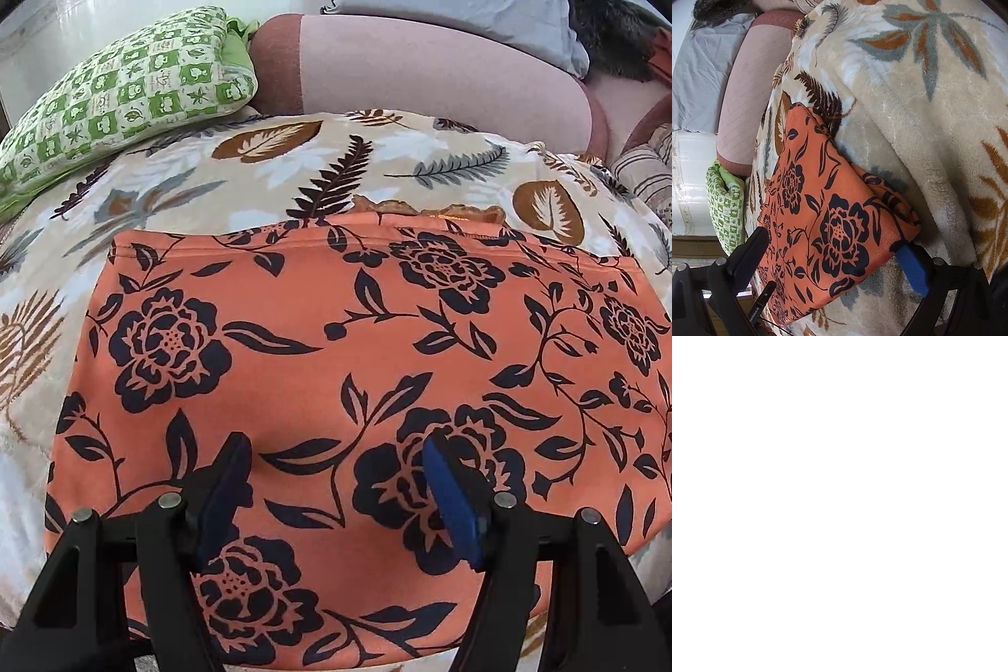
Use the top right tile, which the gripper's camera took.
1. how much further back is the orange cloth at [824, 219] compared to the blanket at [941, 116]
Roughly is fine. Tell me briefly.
Looks like 5 centimeters.
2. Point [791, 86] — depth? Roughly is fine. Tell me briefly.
Roughly 34 centimeters from the viewpoint.
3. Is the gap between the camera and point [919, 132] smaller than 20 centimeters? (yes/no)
Yes
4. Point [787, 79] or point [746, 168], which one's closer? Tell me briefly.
Point [787, 79] is closest.
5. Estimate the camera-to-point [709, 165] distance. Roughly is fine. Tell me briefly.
The camera is 81 centimeters from point [709, 165].
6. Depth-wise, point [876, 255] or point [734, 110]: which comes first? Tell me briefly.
Should be point [876, 255].
